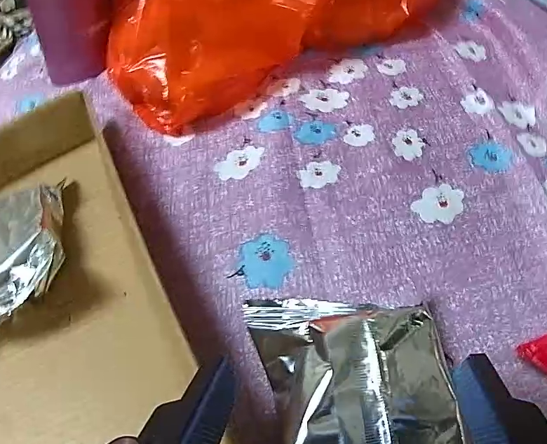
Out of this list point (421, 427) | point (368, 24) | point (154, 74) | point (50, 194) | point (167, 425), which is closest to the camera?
point (167, 425)

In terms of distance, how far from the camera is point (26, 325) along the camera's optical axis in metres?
0.181

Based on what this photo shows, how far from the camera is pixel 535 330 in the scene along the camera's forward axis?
0.149 metres

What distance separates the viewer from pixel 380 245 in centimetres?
18.5

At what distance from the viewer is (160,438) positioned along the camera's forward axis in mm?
81

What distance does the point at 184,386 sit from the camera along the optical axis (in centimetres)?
16.0

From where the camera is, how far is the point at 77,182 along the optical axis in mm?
235

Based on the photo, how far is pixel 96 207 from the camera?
221 millimetres

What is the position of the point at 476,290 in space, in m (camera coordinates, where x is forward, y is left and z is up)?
(0.165, -0.085, -0.029)

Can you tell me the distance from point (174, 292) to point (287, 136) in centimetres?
10.2

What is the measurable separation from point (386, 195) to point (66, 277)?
162 millimetres

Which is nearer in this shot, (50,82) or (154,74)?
(154,74)

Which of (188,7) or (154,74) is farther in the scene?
(154,74)

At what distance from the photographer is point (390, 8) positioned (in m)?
0.250

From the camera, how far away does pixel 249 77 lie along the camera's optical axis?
245mm

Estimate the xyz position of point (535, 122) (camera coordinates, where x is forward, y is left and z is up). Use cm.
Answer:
(21.5, -15.1, 6.1)

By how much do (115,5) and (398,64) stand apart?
220 mm

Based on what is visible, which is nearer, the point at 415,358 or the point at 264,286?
the point at 415,358

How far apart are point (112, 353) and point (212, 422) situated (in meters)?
0.094

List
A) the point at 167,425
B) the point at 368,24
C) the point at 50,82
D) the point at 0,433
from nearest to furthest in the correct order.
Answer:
the point at 167,425, the point at 0,433, the point at 368,24, the point at 50,82

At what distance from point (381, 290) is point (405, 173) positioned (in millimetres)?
65

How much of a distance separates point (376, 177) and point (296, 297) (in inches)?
2.89

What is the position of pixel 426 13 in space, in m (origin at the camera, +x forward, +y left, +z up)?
(0.277, -0.106, 0.156)
